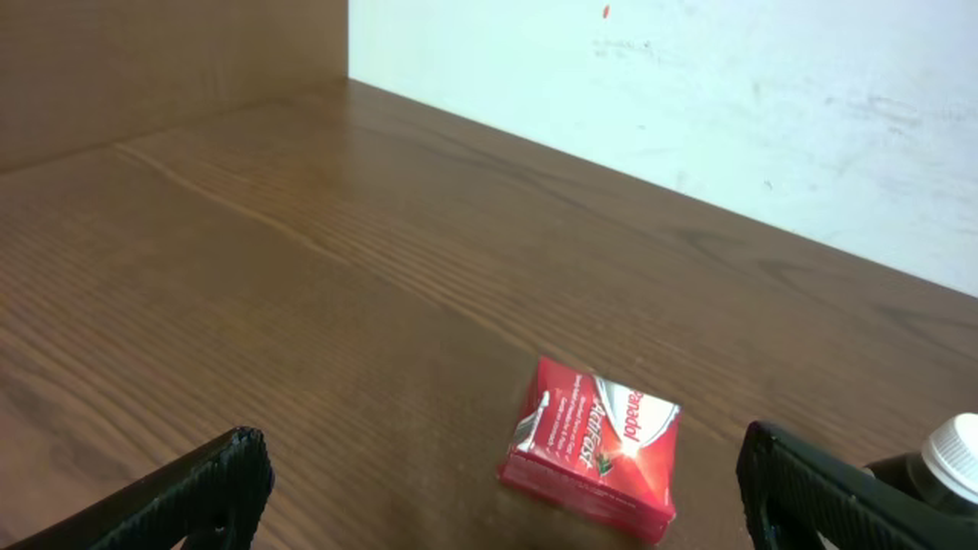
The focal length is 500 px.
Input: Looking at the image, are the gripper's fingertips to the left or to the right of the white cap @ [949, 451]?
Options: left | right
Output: left
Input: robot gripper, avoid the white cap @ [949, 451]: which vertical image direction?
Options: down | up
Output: up
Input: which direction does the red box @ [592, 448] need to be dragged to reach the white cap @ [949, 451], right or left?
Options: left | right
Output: right
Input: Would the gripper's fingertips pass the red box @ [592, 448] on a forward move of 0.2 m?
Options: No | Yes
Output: Yes
